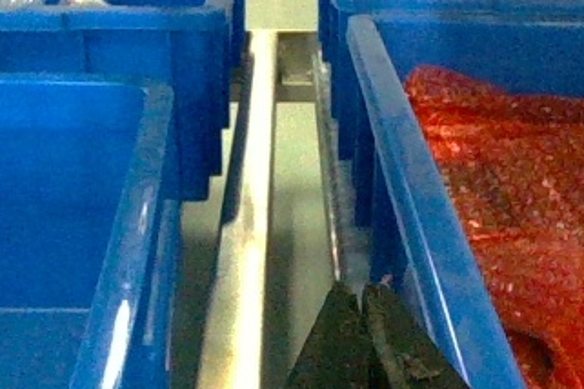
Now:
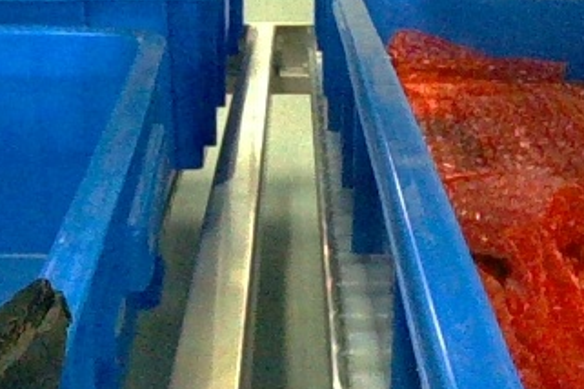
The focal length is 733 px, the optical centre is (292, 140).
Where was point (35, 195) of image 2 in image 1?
[35, 250]
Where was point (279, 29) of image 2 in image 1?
[281, 36]
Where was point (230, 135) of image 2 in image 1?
[235, 164]
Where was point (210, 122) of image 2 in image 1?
[215, 151]
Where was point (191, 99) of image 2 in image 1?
[197, 131]
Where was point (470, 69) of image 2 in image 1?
[491, 108]
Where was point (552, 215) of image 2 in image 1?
out of view
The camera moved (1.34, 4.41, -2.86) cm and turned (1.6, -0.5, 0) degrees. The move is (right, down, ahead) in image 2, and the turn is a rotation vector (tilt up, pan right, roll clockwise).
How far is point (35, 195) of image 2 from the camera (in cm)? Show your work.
Match in image 1: (35, 250)
Lens distortion: small
With the camera's turn undone = (35, 250) rotated by (-1.6, 0.5, 0) degrees = (41, 271)
Disparity in y = 271 - 195 = 76 px
Pixels from centre = 271 - 140 = 131 px
Depth = (focal length * move down - pixels from centre * move ahead) / disparity = (733 * 4.41 - 131 * (-2.86)) / 76 = (3232.53 - (-374.66)) / 76 = 3607.19 / 76 = 47.5 cm
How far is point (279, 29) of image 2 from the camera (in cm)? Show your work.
Match in image 1: (281, 36)
Lens distortion: small
With the camera's turn undone = (281, 36) rotated by (-1.6, 0.5, 0) degrees = (287, 57)
Disparity in y = 57 - 29 = 28 px
Pixels from centre = 57 - 140 = -83 px
Depth = (focal length * move down - pixels from centre * move ahead) / disparity = (733 * 4.41 - (-83) * (-2.86)) / 28 = (3232.53 - 237.38) / 28 = 2995.15 / 28 = 107.0 cm
